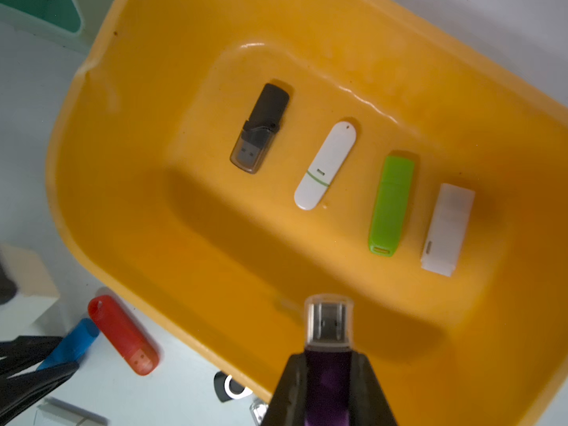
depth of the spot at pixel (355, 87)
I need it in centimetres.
Close to 16.6 centimetres.
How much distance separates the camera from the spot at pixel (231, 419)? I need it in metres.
Close to 0.196 metres.
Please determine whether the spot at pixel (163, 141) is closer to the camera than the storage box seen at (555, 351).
nope
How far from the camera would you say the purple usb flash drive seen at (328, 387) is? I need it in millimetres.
The purple usb flash drive seen at (328, 387) sits about 84 millimetres away.
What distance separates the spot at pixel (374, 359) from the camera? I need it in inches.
6.7 inches or so.
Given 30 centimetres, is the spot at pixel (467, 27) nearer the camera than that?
yep
